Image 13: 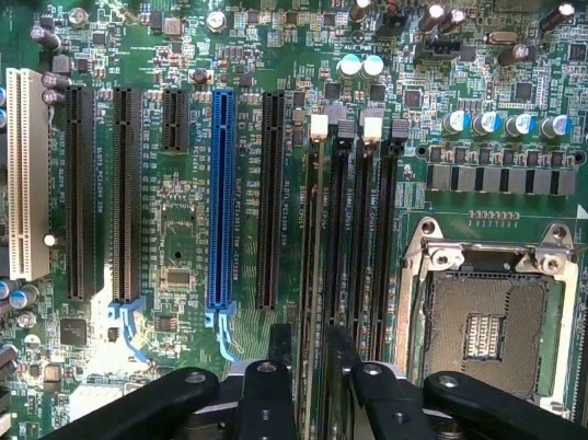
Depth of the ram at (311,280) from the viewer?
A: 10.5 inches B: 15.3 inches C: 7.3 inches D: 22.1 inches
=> C
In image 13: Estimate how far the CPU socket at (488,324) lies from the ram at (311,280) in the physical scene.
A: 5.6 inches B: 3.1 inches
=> B
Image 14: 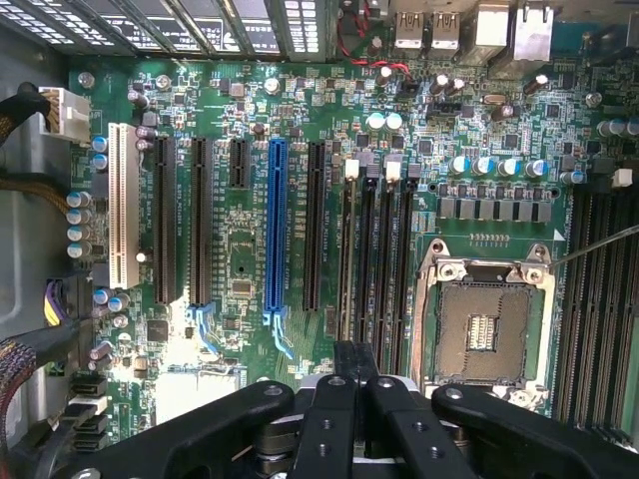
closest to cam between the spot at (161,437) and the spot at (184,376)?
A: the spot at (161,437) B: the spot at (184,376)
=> A
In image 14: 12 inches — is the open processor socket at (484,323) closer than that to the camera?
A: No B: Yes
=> B
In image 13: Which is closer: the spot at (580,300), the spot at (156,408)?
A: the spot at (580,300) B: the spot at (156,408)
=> B
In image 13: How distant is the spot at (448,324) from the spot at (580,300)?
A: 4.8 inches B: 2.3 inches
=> B
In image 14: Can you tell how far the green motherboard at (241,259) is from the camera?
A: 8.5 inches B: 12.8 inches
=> A
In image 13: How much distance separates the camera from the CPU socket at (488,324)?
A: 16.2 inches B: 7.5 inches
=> B
